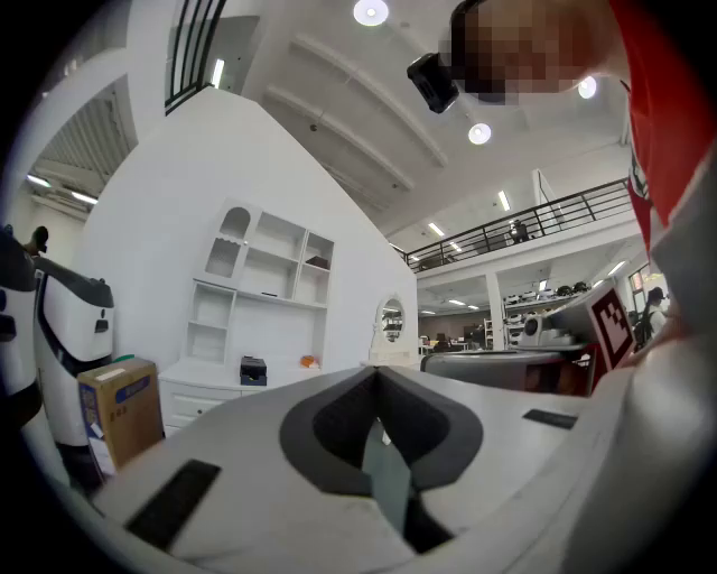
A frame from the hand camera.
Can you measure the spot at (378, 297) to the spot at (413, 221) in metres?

They're about 3.66m apart.

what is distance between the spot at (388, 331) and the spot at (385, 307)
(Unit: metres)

Around 0.30m.

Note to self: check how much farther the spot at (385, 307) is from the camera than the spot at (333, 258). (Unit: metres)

It's 0.62m farther away.

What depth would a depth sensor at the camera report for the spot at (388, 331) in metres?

It's about 2.06m away.

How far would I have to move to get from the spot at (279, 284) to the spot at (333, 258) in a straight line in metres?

Close to 0.52m.

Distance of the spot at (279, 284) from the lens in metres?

1.36m.

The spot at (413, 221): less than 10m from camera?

Yep

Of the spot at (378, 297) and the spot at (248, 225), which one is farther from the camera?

Farther: the spot at (378, 297)

